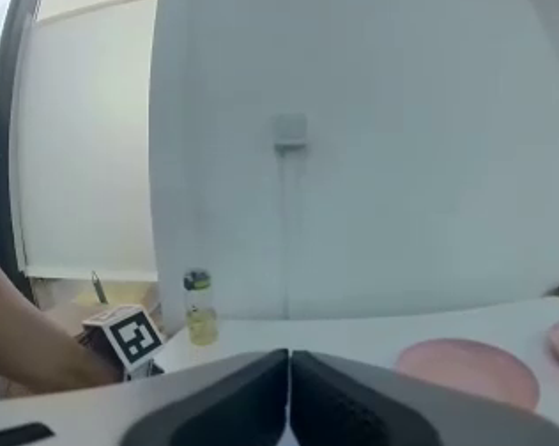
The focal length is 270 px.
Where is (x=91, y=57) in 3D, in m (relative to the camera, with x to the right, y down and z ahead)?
(-0.845, -0.726, 0.938)

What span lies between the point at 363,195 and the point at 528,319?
0.58 meters

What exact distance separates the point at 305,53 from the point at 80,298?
1420 millimetres

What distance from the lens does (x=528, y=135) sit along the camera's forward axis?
709mm

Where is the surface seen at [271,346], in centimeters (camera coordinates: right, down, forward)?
(-2.0, 28.4, 58.8)

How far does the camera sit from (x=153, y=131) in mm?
655

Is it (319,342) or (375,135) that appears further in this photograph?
(375,135)

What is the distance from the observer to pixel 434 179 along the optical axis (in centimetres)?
71.3

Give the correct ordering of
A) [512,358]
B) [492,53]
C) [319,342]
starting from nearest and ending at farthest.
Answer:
[512,358], [319,342], [492,53]

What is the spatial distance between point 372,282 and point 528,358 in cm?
44.2

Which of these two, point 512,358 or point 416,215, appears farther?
point 416,215

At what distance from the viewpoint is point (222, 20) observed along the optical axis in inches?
24.68

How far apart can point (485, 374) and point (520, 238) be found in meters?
0.66

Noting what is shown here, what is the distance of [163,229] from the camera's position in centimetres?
69.2

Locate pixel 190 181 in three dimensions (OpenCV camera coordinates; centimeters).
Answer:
(-23.7, -10.9, 68.5)

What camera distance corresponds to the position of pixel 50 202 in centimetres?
102.1

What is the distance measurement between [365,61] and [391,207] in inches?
16.81

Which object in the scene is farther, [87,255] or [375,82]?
[87,255]

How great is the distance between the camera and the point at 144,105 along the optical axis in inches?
38.59

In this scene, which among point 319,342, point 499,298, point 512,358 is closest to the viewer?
point 512,358

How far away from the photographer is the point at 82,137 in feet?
3.24

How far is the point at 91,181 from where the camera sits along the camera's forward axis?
3.334ft

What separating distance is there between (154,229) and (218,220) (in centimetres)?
17.6
